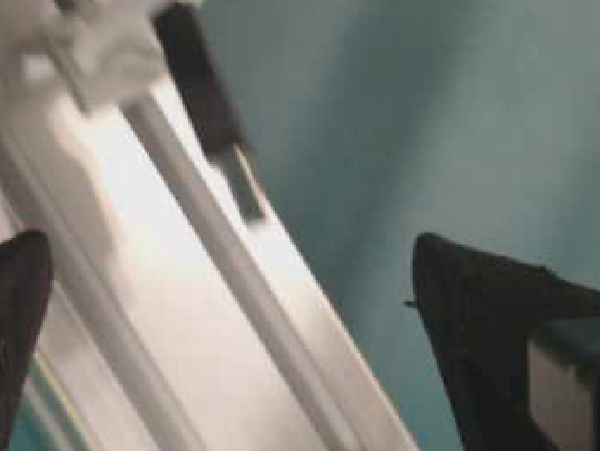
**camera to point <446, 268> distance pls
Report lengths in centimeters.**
That's 14.7 cm.

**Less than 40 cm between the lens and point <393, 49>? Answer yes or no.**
Yes

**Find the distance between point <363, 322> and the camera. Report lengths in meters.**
It's roughly 0.267 m from the lens.

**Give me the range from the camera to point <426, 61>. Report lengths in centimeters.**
Approximately 29.3 cm.

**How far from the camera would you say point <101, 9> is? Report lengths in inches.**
The camera is 8.4 in from point <101, 9>.

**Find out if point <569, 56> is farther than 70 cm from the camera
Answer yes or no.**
No

